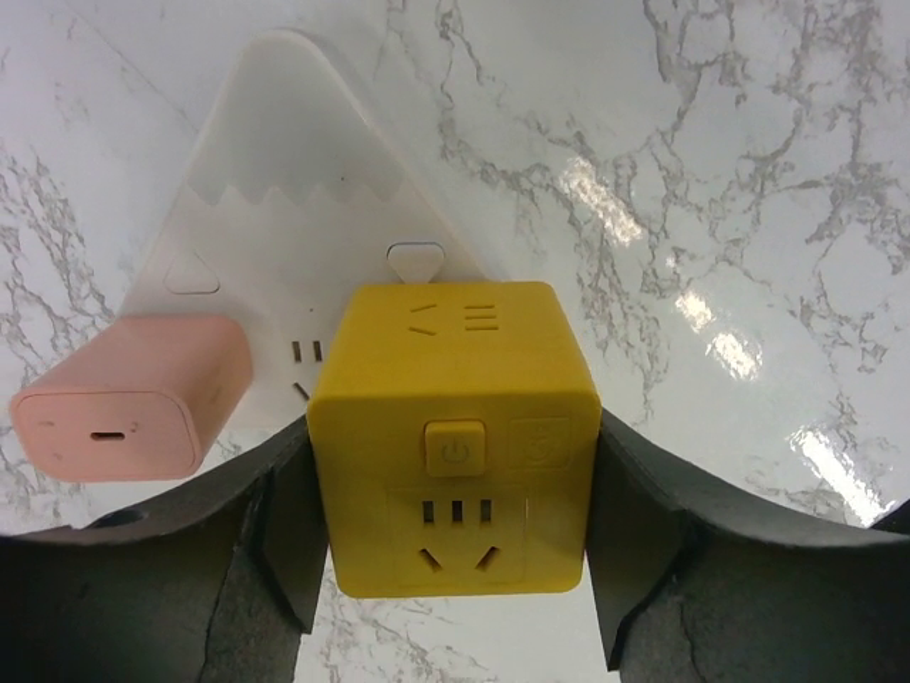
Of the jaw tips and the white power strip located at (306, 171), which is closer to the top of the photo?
The white power strip located at (306, 171).
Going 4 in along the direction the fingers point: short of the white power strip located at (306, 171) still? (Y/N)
N.
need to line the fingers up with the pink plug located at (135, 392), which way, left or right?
Left.
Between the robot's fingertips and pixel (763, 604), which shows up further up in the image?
The robot's fingertips.
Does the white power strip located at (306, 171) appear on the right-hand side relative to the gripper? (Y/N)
N.
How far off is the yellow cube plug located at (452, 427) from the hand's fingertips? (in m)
0.039 m.
